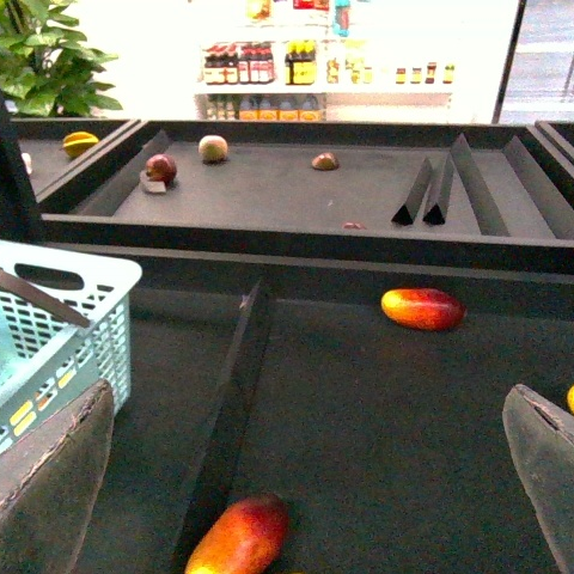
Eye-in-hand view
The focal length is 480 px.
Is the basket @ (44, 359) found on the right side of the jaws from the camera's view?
No
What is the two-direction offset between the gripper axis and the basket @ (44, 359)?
Go 21.4 cm left and 20.0 cm down.
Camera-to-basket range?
I'd say 43.3 cm.
